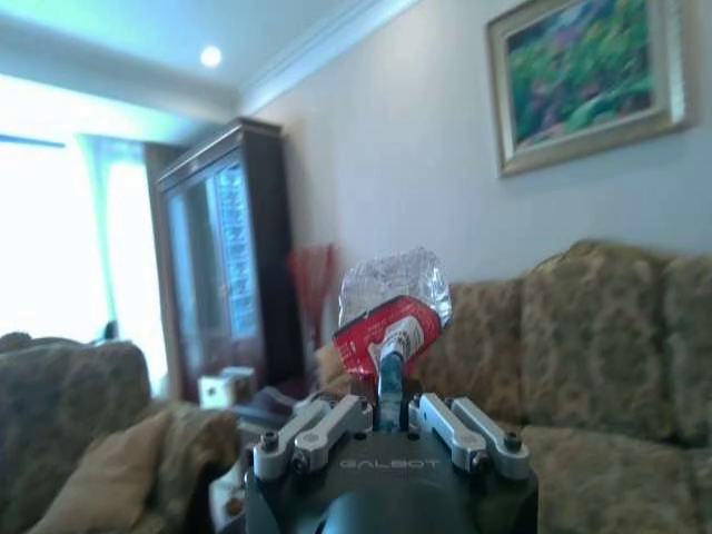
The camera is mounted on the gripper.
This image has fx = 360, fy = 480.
How far into the scene is the point at (614,394), counting from the camera?
A. 2.9 m
B. 1.5 m
C. 2.1 m
D. 1.0 m
=> B
What's the camera's distance to the point at (436,177)?
A. 4.7 m
B. 6.7 m
C. 2.3 m
D. 3.3 m
=> C
Between the point at (602,226) and the point at (431,76), which is at greater depth?
A. the point at (431,76)
B. the point at (602,226)
=> A
Tell me which of the point at (600,94) and the point at (105,476) is more distant from the lens.
A. the point at (600,94)
B. the point at (105,476)
=> A
